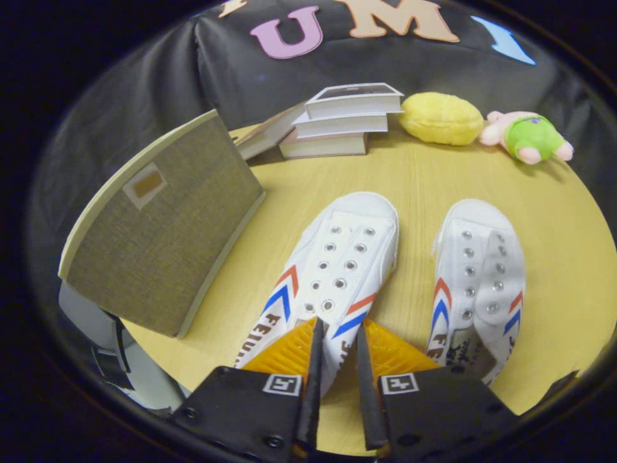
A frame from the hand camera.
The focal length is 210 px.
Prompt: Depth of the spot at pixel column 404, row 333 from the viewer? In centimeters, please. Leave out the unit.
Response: 15

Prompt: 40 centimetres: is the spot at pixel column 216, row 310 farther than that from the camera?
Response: nope

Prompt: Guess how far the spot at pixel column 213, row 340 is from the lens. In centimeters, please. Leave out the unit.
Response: 21

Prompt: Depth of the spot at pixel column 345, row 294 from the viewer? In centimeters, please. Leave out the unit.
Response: 14

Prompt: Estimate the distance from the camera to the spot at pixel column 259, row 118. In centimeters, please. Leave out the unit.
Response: 81

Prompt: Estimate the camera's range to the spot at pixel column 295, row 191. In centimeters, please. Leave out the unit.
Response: 32

